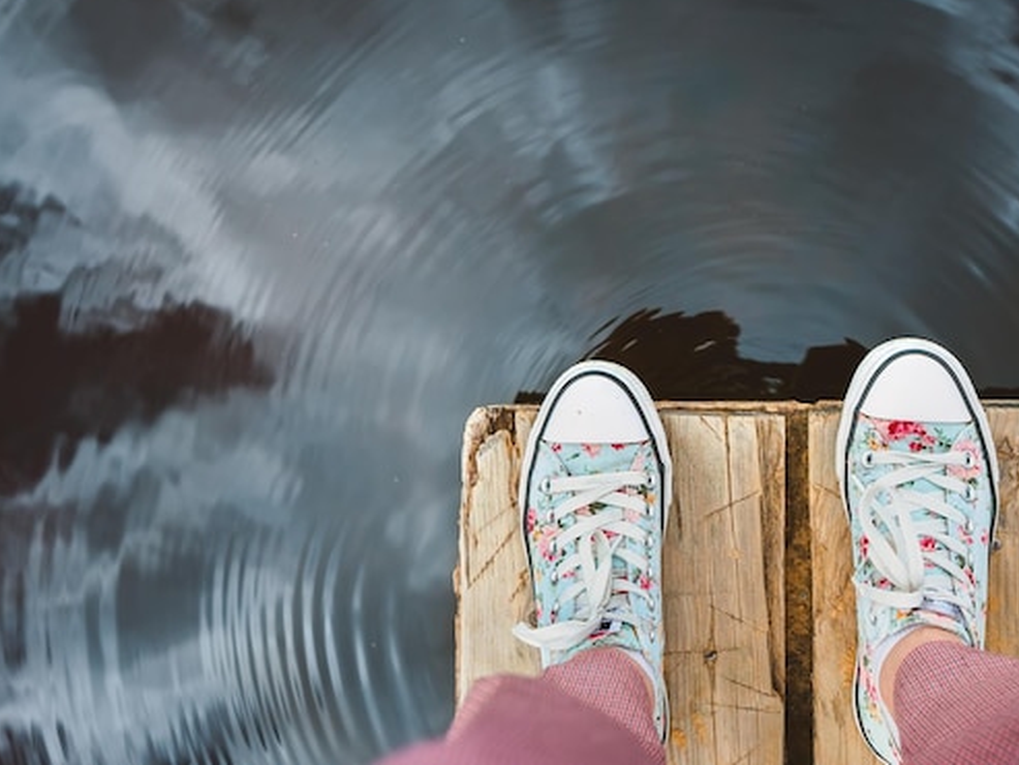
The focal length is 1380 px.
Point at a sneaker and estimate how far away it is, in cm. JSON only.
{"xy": [596, 519], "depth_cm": 89.7}
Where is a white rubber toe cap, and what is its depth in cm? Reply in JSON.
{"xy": [594, 412], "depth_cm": 91.5}
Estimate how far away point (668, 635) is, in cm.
87.3
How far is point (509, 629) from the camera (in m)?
0.892
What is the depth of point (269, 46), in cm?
102.9
